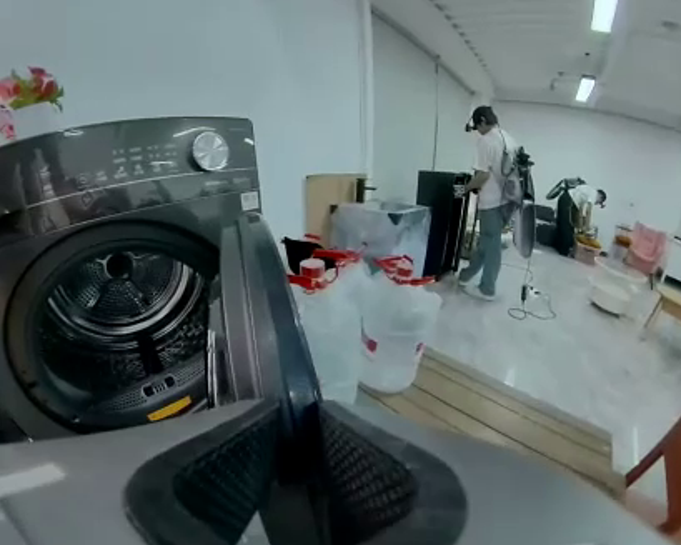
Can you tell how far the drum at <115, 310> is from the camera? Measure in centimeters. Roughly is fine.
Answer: It's about 64 centimeters away.
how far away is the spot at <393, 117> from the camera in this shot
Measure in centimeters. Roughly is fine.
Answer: 216 centimeters or so.
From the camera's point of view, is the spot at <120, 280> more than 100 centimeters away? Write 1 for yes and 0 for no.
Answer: 0
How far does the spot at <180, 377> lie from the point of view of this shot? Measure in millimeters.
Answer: The spot at <180, 377> sits about 463 millimeters away.
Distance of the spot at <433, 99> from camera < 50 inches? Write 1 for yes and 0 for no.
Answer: 0
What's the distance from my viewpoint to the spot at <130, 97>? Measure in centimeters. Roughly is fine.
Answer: Somewhere near 67 centimeters.
